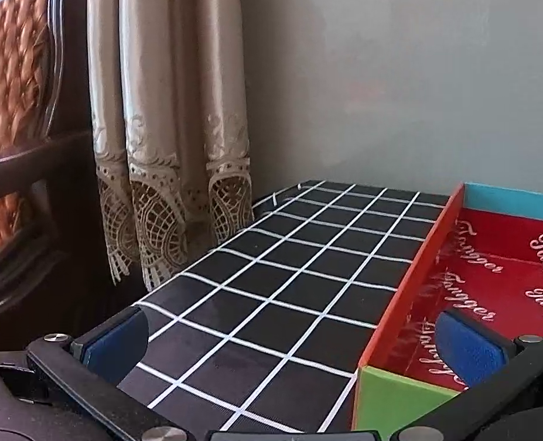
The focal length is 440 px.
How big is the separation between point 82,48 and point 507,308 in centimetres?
62.0

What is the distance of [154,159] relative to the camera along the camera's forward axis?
1.660 feet

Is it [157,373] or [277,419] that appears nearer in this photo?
[277,419]

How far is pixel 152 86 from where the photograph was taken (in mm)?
488

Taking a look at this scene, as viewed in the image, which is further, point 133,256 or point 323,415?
point 133,256

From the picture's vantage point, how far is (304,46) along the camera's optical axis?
536 millimetres

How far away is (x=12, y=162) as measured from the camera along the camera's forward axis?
18.60 inches

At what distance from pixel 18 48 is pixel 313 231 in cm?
57.7

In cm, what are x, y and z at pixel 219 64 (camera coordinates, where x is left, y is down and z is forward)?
(6.5, -19.1, 51.3)

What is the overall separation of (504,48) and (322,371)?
0.414 meters

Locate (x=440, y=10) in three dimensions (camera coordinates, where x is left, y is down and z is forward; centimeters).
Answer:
(-19.4, -24.3, 44.0)

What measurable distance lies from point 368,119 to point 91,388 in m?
0.503

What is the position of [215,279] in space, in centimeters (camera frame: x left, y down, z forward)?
(4.0, 4.2, 30.7)

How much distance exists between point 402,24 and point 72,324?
62.8 cm

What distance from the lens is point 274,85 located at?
575 millimetres

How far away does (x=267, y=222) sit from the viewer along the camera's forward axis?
40.8 cm

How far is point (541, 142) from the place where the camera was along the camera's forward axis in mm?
428

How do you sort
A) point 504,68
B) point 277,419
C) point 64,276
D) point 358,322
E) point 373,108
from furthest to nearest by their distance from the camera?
1. point 64,276
2. point 373,108
3. point 504,68
4. point 358,322
5. point 277,419

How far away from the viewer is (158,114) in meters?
0.500

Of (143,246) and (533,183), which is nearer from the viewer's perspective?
(533,183)

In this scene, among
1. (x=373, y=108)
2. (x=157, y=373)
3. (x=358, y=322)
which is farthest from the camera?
(x=373, y=108)

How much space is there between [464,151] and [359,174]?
0.459ft

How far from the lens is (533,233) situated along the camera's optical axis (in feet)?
0.959
